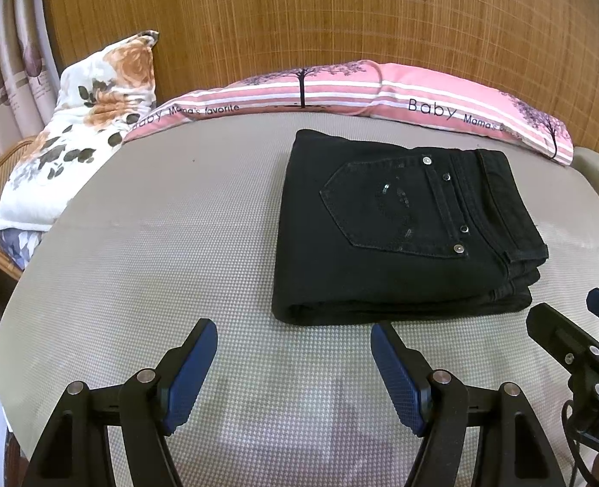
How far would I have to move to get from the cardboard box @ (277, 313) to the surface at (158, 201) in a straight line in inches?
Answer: not found
